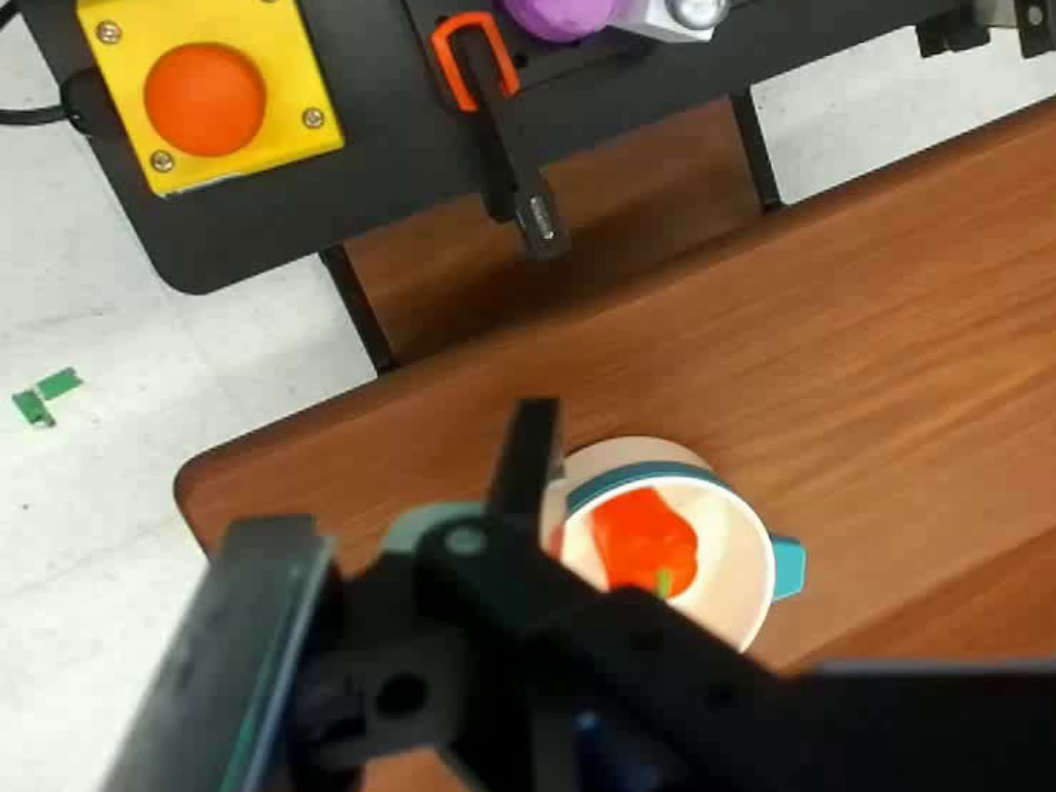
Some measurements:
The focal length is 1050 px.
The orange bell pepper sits 50.4 centimetres from the camera.
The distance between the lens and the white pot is 52.7 centimetres.
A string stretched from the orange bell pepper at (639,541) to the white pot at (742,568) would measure 5.9 centimetres.
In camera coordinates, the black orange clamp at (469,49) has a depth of 44.7 centimetres.
